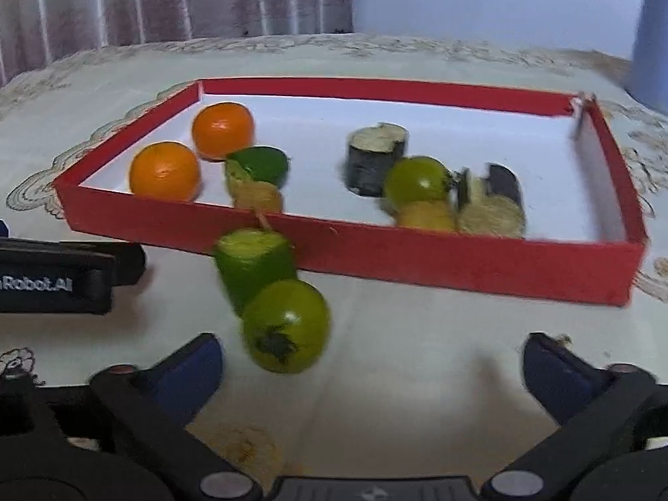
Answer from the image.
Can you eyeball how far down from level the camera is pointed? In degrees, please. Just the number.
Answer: 36
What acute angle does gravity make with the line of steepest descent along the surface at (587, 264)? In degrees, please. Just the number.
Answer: 3
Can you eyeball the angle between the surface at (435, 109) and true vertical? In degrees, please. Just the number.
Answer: 23
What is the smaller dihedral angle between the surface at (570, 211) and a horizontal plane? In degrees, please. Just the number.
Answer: 2
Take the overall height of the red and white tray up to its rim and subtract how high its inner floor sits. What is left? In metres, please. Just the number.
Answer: 0.032
